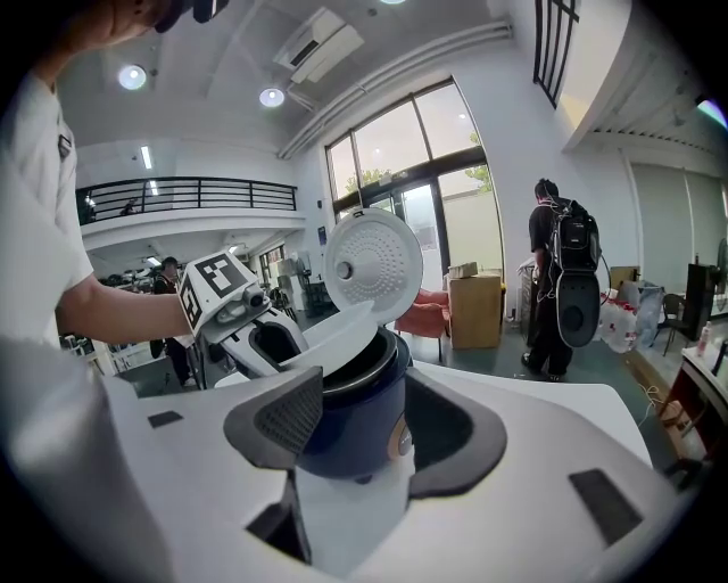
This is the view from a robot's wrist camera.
> The dark blue rice cooker seen at (353, 416) closer than 0.29 ft to the lens? Yes or no?
no
> From this vantage point, how far off is point (473, 233)?
The camera is 8.3 ft from point (473, 233).
> Hey, which is nearer the camera, point (262, 317) or point (501, 218)?
Point (262, 317).
> In this picture, how far from the camera is point (435, 269)?
That's 10.0 ft.
> Need depth of point (423, 222) from the camera.
Roughly 9.8 ft.
> Is point (484, 228) less than 3 ft away from where the picture was taken? Yes or no?
no
> Let me know the depth of point (396, 289).
I'd say 1.2 ft.
> Measure the straight-line distance from the dark blue rice cooker seen at (353, 416) to point (423, 222).
That's roughly 10.8 ft.
